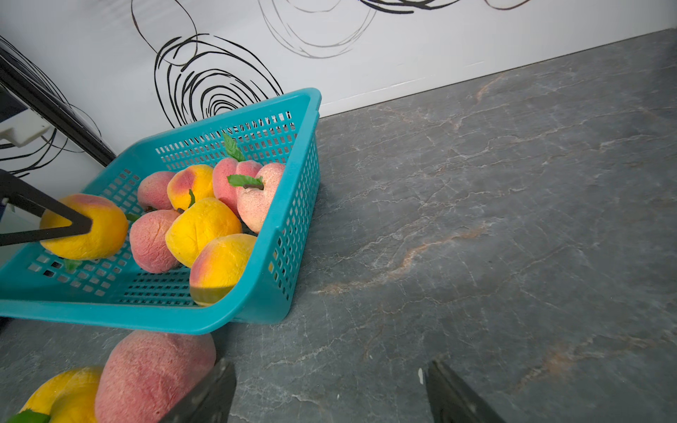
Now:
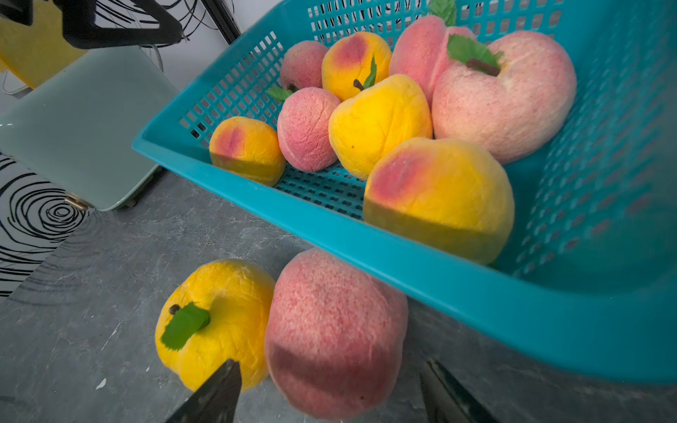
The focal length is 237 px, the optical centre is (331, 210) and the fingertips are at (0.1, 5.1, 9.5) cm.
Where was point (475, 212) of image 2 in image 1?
[234, 274]
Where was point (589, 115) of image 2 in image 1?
[300, 201]
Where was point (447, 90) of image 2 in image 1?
[239, 202]
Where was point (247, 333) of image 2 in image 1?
[86, 409]
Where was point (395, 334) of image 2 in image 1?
[181, 365]
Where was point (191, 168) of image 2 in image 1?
[40, 309]
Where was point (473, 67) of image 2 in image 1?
[250, 187]
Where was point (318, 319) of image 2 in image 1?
[125, 372]
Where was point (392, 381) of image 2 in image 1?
[183, 394]
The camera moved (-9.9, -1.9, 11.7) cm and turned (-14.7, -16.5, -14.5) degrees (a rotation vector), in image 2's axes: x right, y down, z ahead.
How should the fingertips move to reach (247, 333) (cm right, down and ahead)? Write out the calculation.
Same point in image 1: (86, 409)
Lens distortion: small, but non-square pixels can throw off triangulation
Depth by eye ≈ 13.1 cm
Right of the camera ≈ -4.6 cm
Down from the camera ≈ 6.3 cm
From the fingertips = (right, down, depth) - fingertips = (-4.6, 6.3, 13.1) - (0.1, 5.1, 9.5) = (-4.7, 1.2, 3.6) cm
Between the fingers? no
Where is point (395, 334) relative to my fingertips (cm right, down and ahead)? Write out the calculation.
Same point in image 1: (181, 365)
Lens distortion: small
With the camera's turn undone = (181, 365) rotated by (14.7, 16.5, 14.5) degrees = (254, 252)
Disparity in x = 254 - 395 = -141 px
Pixels from centre = 254 - 331 = -77 px
Depth = (focal length * move right - pixels from centre * move ahead) / disparity = (237 * (-9.9) - (-77) * 11.7) / (-141) = (-2346.3 - (-900.9)) / (-141) = -1445.4 / (-141) = 10.3 cm
Right of the camera ≈ 2.8 cm
Down from the camera ≈ 5.0 cm
From the fingertips = (right, down, depth) - fingertips = (2.8, 5.0, 10.3) - (0.1, 5.1, 9.5) = (2.7, -0.1, 0.8) cm
Between the fingers? maybe
